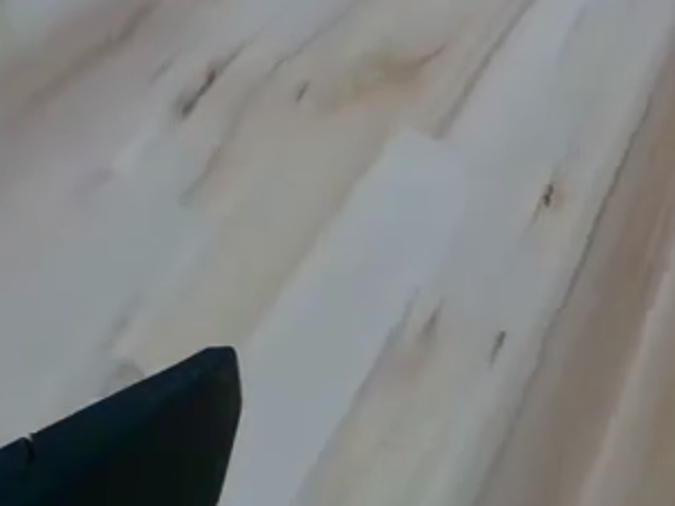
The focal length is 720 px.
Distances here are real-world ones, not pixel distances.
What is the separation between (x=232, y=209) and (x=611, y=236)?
15.9 cm

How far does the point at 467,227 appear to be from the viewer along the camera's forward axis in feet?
0.968

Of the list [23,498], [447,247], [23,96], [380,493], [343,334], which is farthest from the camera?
[23,96]

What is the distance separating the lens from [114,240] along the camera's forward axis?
0.281 meters

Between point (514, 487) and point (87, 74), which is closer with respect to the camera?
point (514, 487)

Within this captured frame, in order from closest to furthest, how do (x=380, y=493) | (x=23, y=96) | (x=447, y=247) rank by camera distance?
(x=380, y=493), (x=447, y=247), (x=23, y=96)

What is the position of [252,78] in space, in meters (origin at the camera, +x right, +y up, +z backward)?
(-0.037, 0.077, -0.327)

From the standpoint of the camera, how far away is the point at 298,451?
245 mm

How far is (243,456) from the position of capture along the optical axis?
0.798ft

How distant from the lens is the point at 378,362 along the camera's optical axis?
26.2cm

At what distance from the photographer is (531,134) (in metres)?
0.323

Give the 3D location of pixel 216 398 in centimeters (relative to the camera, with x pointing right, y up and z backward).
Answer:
(-1.6, -2.0, -10.0)

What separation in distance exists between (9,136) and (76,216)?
47mm

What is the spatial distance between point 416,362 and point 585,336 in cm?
6.9

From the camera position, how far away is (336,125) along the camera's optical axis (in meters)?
0.317

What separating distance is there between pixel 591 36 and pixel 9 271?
0.288m

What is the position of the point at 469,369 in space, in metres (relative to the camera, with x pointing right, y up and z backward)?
(0.050, -0.043, -0.263)

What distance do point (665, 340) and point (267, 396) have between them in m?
0.156

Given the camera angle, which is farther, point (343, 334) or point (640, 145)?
point (640, 145)

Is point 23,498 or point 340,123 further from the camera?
point 340,123

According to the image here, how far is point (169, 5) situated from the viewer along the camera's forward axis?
1.134 feet

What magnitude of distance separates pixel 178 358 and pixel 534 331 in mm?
131

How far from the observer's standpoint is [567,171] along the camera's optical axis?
0.313 meters
